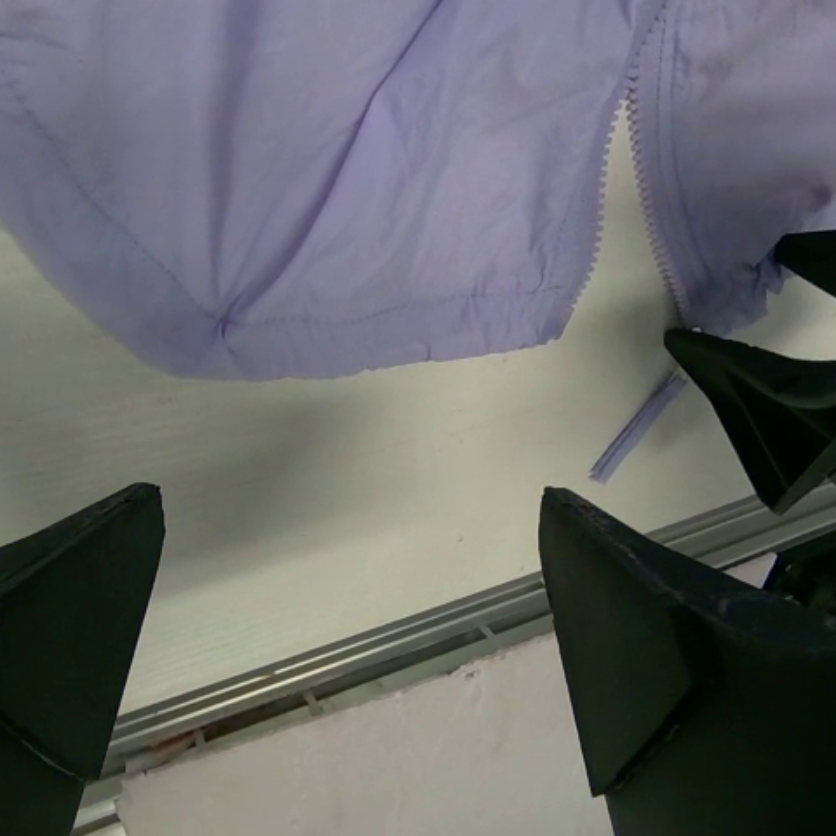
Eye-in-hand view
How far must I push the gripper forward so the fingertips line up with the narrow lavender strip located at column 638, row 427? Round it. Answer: 11 cm
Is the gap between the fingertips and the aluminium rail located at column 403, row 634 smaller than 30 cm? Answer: yes
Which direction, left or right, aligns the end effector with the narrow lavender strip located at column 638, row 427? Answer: right
